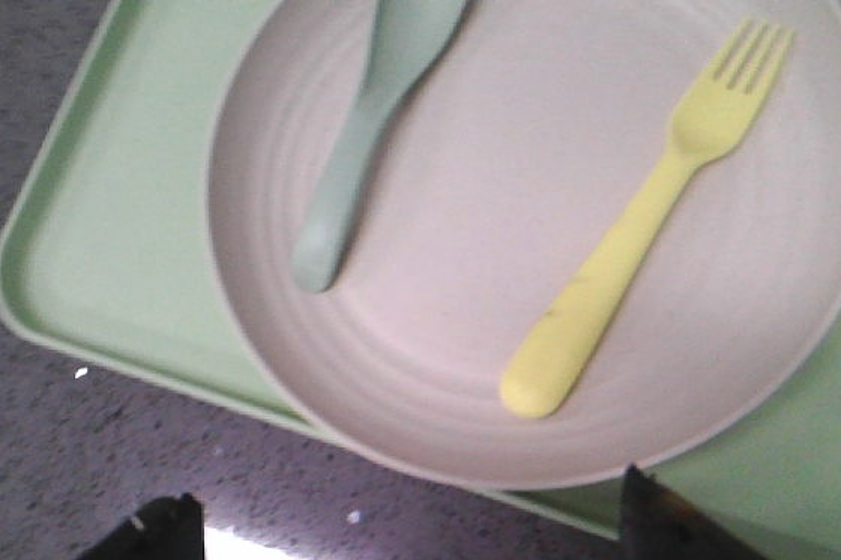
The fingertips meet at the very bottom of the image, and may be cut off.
Is the pointing axis of your fingers within 0.5 inches of the plate at pixel [472, 301]?

nope

Side offset from my fingertips to the fork at pixel [636, 224]?

3.2 inches right

Looking at this wrist-camera photo, should the end effector go up or down to be pointed right at the fork at pixel [636, 224]?

up

What's the forward offset of the fork at pixel [636, 224] from the fingertips along the tool axis?

6.4 inches

